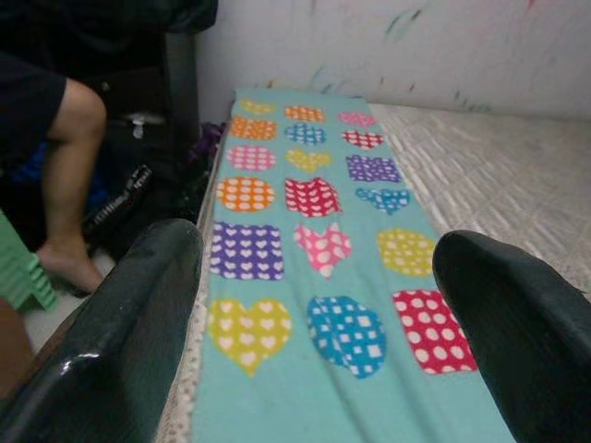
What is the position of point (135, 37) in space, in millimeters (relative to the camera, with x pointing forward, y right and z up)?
(911, -403, 456)

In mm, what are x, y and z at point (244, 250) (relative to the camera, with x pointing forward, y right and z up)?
(648, -95, -51)

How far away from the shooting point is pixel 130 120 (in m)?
1.029

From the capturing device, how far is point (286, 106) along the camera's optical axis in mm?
1226

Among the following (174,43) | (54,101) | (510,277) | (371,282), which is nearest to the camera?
(510,277)

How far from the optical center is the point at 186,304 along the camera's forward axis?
8.8cm

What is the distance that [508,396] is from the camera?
0.236 feet

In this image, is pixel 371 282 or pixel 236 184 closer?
pixel 371 282

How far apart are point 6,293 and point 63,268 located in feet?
0.429

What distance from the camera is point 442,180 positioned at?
0.963 metres

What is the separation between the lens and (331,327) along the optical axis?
538mm

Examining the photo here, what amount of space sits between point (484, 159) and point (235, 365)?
3.180ft

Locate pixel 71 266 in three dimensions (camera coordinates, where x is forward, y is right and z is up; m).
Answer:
(0.954, -0.586, -0.115)

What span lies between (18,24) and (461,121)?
1.352 metres

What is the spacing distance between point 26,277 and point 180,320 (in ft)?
3.349

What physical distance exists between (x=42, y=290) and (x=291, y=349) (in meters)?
0.770

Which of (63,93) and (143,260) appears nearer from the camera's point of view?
(143,260)

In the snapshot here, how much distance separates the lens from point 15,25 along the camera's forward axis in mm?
870

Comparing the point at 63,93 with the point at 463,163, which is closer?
the point at 63,93

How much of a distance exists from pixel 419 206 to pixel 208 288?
0.516 meters

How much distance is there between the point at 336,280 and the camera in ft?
2.031

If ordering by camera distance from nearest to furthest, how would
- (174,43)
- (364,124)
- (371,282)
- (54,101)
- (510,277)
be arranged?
(510,277), (371,282), (54,101), (174,43), (364,124)

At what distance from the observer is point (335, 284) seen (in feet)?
2.005
